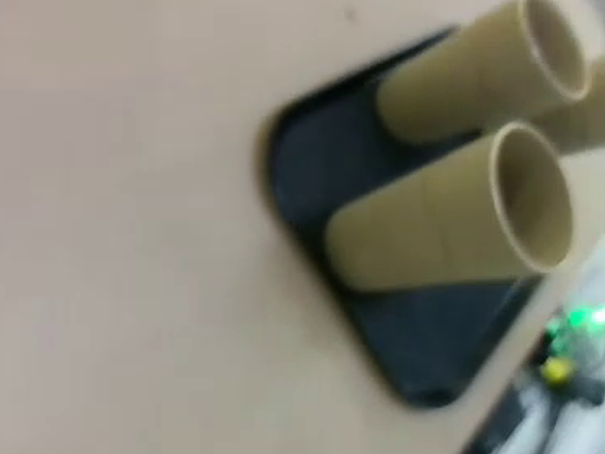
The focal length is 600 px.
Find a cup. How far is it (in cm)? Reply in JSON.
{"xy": [483, 216], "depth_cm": 30.6}
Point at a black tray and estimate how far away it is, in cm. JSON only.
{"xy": [428, 338], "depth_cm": 47.5}
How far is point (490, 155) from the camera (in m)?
0.296
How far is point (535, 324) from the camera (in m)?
0.577
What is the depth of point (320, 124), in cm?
42.7
